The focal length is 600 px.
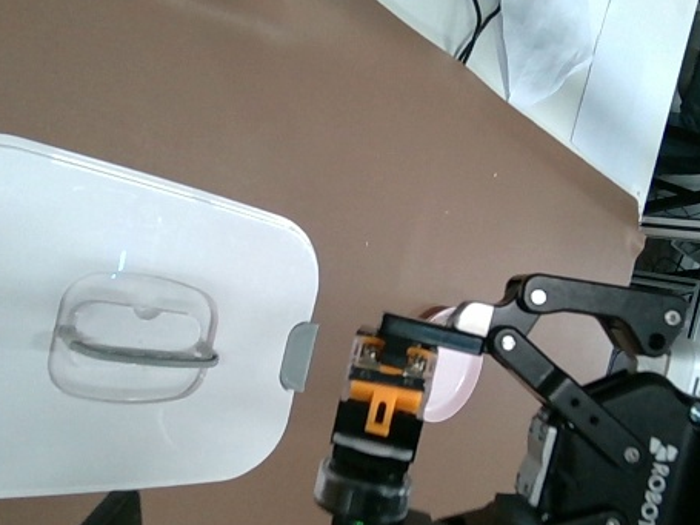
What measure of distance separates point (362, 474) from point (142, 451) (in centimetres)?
34.3

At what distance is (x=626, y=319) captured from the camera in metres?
0.201

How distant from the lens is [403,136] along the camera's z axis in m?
0.824

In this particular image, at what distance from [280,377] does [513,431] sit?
0.746 m

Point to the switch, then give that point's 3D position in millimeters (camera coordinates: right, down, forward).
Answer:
(380, 417), at (9, 47, 177)

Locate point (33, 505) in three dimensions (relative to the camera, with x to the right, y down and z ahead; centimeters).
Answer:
(-30.3, 23.2, 55.4)

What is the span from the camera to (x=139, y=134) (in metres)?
0.581

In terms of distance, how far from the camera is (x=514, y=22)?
0.956m

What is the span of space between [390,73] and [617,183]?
732 mm

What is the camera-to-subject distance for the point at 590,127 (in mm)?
1174

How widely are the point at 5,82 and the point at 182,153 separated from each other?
0.540 feet

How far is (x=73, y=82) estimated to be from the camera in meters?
0.537

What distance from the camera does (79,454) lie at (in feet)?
1.403

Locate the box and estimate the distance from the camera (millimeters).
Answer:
(90, 310), 420 millimeters

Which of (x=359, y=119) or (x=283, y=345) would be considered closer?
(x=283, y=345)

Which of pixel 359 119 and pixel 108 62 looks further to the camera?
pixel 359 119

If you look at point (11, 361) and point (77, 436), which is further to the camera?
point (77, 436)

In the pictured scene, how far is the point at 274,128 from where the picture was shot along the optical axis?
683mm

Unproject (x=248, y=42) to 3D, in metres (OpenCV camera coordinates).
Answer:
(-0.108, -0.232, 0.647)
